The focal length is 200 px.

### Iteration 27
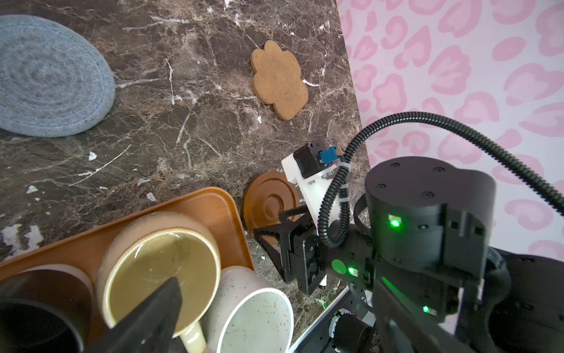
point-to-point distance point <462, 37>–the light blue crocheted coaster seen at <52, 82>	62.7 centimetres
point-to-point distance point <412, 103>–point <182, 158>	51.6 centimetres

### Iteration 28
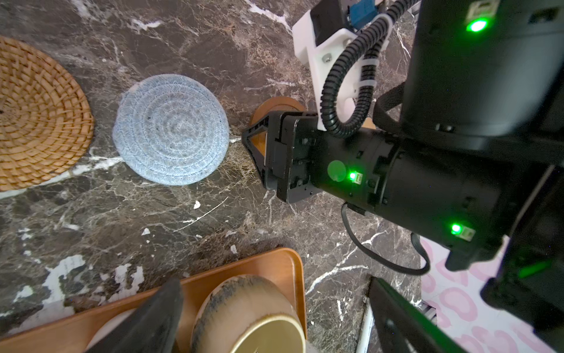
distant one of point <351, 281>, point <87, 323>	point <351, 281>
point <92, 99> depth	17.5 centimetres
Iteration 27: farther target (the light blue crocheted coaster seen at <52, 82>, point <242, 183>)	point <242, 183>
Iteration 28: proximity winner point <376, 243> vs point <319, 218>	point <319, 218>
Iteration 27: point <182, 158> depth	25.8 centimetres
